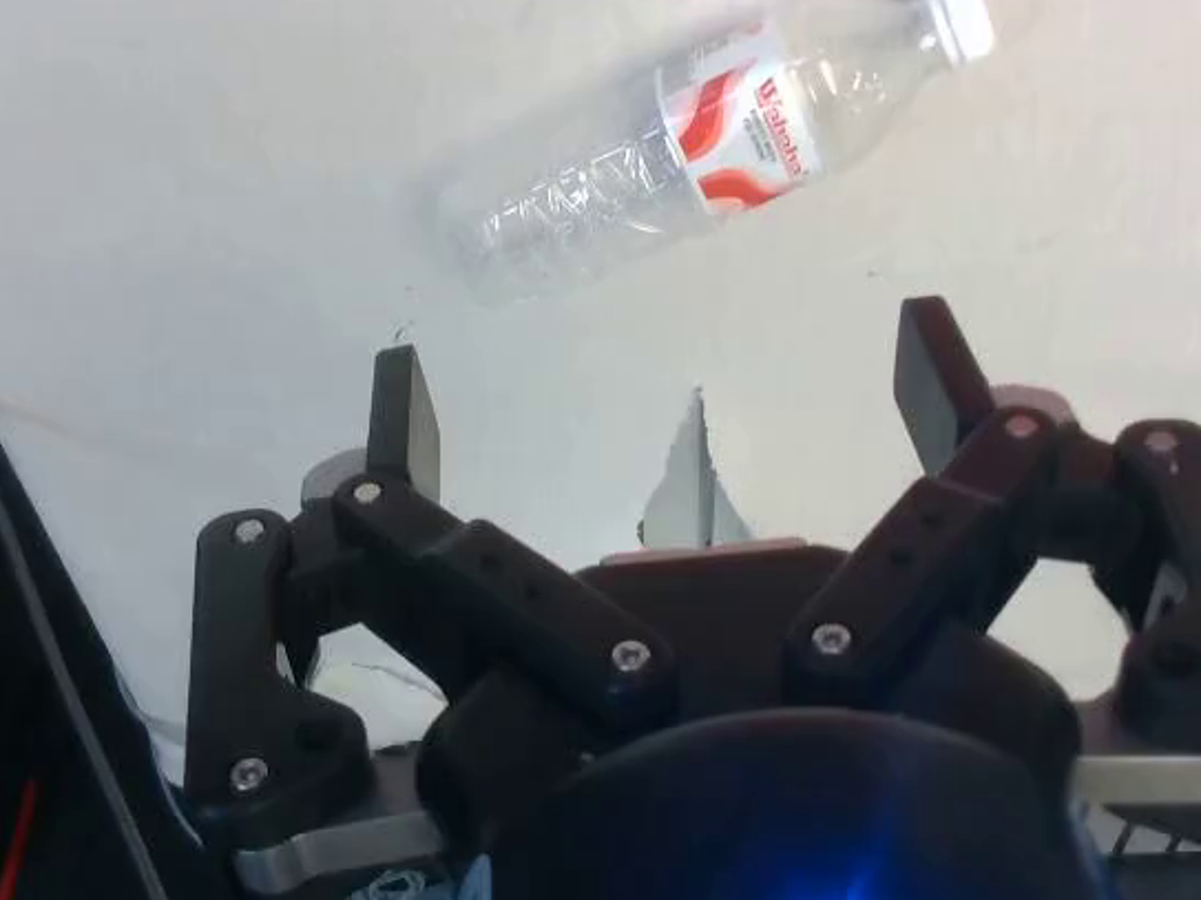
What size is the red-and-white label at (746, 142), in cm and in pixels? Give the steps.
Real size ≈ 6.5 cm
Edge pixels: (706, 43), (770, 198)
Size in pixels = √((770 - 706)² + (198 - 43)²) = 168 px
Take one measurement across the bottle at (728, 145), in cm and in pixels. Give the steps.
Real size ≈ 6.5 cm
Edge pixels: (686, 55), (757, 207)
Size in pixels = √((757 - 686)² + (207 - 55)²) = 168 px
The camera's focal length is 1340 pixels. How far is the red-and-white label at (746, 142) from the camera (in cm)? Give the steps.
Distance = focal length · real size / size in pixels = 1340 · 6.5 / 168 = 51.8 cm
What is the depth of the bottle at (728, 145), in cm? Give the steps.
Distance = focal length · real size / size in pixels = 1340 · 6.5 / 168 = 51.8 cm
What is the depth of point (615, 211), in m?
0.56
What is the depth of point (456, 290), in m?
0.65
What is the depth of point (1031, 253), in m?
0.63
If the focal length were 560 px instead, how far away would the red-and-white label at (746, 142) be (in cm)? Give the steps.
Distance = focal length · real size / size in pixels = 560 · 6.5 / 168 = 21.7 cm
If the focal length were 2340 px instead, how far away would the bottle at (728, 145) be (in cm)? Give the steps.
Distance = focal length · real size / size in pixels = 2340 · 6.5 / 168 = 90.5 cm
